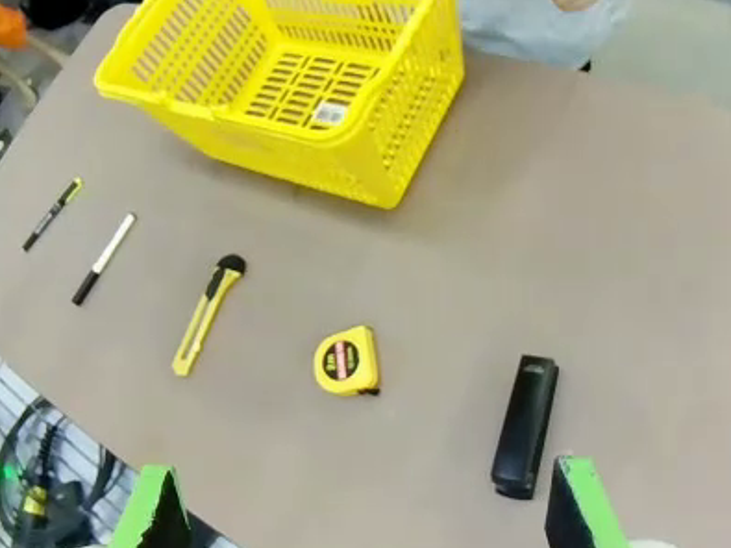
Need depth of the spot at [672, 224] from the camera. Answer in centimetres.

58.6cm

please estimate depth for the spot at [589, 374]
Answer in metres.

0.562m

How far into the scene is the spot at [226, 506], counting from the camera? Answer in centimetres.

62.9cm

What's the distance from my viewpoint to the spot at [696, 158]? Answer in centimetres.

60.3cm

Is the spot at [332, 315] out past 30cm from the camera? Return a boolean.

true

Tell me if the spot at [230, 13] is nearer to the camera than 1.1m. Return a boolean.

true

